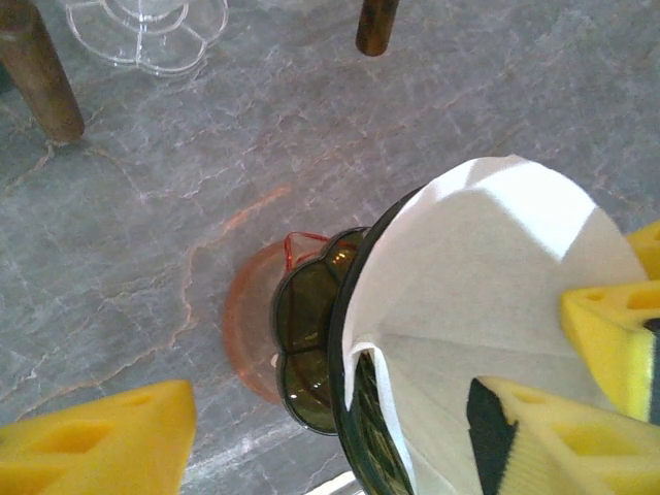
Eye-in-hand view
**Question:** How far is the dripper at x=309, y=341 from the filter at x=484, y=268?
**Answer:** About 2.9 inches

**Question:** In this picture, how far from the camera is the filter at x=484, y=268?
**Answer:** About 5.7 inches

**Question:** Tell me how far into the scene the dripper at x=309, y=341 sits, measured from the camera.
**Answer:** About 6.6 inches

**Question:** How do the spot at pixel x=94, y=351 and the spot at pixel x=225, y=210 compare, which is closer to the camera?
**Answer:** The spot at pixel x=94, y=351

